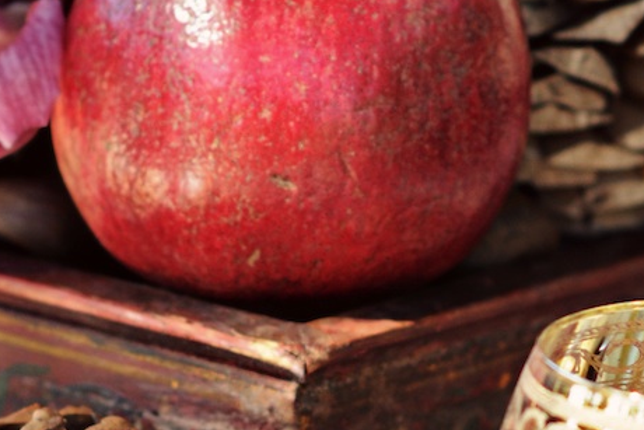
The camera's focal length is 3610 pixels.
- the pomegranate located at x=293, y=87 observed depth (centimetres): 73.4
